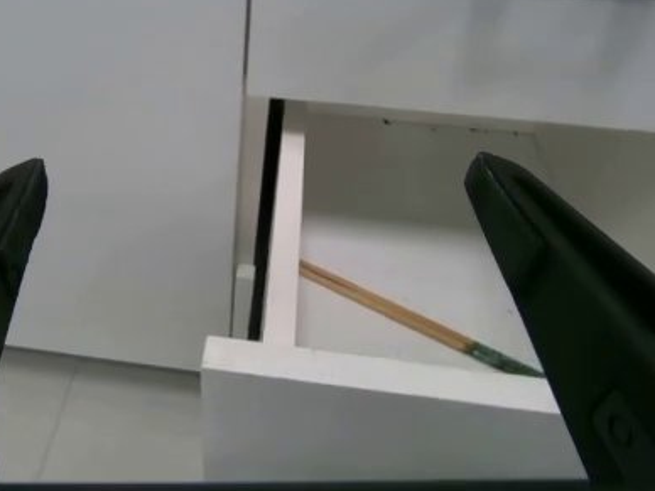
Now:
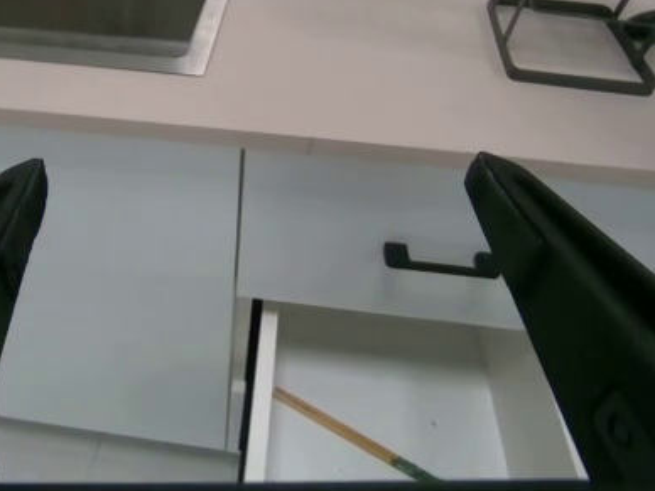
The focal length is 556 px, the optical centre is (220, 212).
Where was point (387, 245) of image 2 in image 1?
out of view
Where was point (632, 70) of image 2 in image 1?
out of view
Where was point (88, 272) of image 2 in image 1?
[31, 62]
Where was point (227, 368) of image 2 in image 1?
[233, 235]
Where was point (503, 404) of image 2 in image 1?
hidden
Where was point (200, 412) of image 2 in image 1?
[198, 315]
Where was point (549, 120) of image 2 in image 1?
out of view
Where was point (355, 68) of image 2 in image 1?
out of view
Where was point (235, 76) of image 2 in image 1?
out of view
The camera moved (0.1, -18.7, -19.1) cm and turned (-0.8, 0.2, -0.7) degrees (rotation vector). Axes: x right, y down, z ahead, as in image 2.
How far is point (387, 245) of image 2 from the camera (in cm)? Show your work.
In image 1: out of view, so can't triangulate
Depth by eye ≈ 51.9 cm
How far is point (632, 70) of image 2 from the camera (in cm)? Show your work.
In image 1: out of view, so can't triangulate
Depth by eye ≈ 49.5 cm
